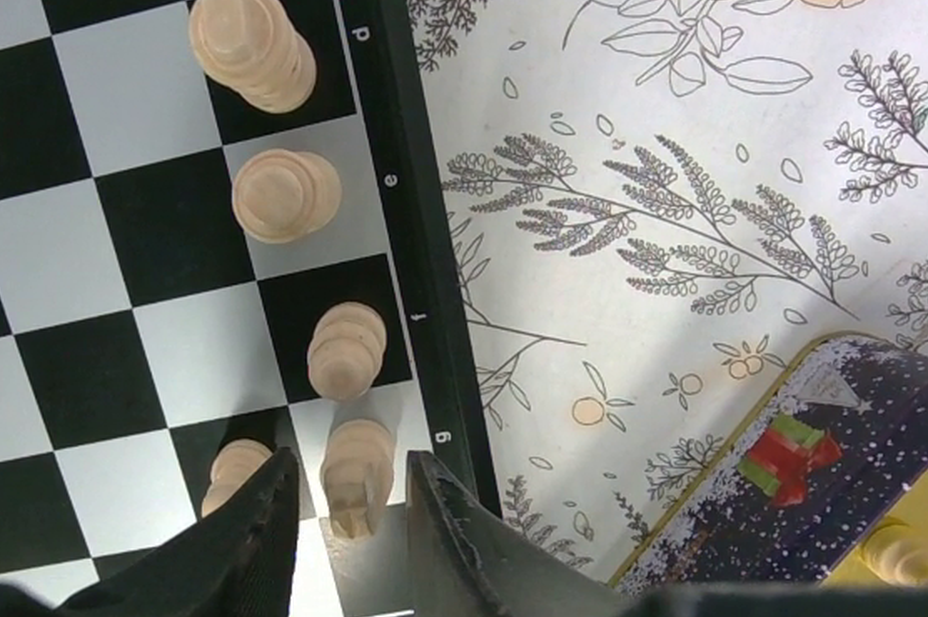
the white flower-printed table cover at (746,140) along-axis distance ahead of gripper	7.4 centimetres
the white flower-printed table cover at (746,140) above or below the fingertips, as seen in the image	above
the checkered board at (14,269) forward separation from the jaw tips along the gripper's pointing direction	4.9 centimetres
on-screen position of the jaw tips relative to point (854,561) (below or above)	above
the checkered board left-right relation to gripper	left
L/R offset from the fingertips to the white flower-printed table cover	9.6 centimetres to the right
